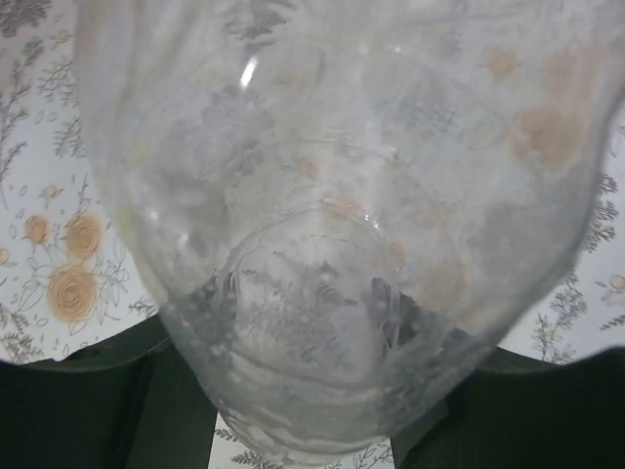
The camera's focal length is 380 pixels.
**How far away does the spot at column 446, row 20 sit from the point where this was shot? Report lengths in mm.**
236 millimeters

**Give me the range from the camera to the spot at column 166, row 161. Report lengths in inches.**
10.2 inches

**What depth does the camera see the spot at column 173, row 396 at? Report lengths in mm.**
83 millimeters

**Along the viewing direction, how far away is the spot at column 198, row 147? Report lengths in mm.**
256 millimeters

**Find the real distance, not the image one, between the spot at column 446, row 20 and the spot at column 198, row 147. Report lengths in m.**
0.177 meters

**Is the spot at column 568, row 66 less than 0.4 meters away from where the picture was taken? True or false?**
true

